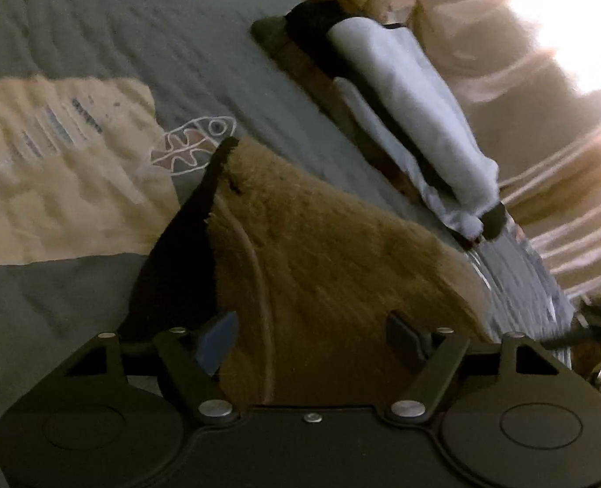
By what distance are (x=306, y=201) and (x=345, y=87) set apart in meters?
0.277

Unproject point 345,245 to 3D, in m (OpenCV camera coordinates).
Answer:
(0.022, 0.001, 0.162)

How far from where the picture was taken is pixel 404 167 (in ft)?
1.251

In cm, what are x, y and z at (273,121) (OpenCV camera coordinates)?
(-2.8, -12.1, 31.0)

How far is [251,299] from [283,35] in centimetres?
37.8

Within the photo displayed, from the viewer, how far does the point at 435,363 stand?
77mm

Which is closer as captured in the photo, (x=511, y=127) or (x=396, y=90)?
(x=396, y=90)

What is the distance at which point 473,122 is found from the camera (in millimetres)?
1123

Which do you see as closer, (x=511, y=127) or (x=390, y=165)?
(x=390, y=165)

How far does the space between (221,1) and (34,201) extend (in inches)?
16.76

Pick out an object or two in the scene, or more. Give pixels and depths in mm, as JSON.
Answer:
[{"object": "brown fuzzy garment", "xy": [326, 244], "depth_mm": 162}, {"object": "grey fish-print quilt", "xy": [128, 11], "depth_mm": 273}]

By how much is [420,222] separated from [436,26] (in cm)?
108.6

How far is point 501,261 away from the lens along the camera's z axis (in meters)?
0.466

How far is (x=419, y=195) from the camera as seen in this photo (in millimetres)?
388

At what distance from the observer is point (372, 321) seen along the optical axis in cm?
14.8

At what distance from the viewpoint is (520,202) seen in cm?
119.6

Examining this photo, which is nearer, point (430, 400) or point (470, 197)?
point (430, 400)

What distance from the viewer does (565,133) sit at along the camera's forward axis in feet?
2.997
